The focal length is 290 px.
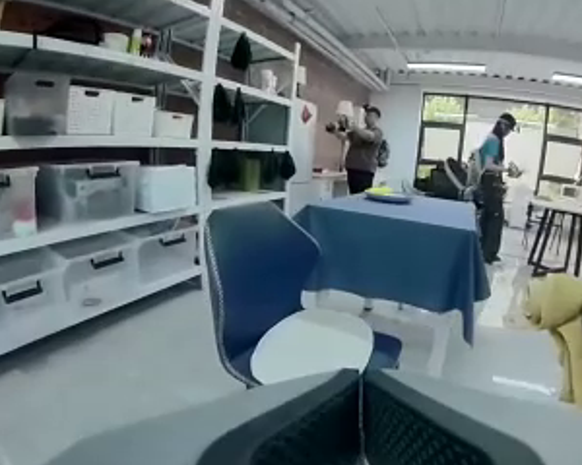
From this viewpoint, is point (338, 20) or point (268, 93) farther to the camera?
point (338, 20)

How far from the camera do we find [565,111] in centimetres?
362.6

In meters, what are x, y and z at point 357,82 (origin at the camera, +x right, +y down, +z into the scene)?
(1.156, -2.826, 4.997)

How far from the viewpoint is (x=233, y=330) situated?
761 mm

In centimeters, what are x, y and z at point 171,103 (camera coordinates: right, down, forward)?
(-95.1, -98.3, 217.5)

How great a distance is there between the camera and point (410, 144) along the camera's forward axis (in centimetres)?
490.4

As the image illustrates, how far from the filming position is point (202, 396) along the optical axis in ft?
3.689

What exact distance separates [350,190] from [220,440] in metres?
3.802

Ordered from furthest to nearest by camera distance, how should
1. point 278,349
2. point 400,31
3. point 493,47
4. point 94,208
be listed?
point 400,31 > point 493,47 > point 94,208 > point 278,349

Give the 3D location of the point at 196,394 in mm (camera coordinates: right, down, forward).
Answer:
(-407, 657, 1132)

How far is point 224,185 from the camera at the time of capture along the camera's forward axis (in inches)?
82.00

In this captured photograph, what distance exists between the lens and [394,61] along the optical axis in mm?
4383

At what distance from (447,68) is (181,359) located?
4895mm

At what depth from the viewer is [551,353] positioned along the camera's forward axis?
117.4 cm

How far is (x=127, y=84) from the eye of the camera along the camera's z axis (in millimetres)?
1792

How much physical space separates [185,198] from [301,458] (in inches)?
70.98

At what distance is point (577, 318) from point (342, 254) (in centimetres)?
88.2

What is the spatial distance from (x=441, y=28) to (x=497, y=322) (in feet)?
12.573

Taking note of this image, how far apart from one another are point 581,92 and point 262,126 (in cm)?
572.4

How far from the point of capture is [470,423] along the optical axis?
0.058 metres

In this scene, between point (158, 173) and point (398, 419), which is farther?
point (158, 173)

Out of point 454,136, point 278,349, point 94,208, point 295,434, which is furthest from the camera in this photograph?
point 454,136

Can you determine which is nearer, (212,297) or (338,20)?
(212,297)
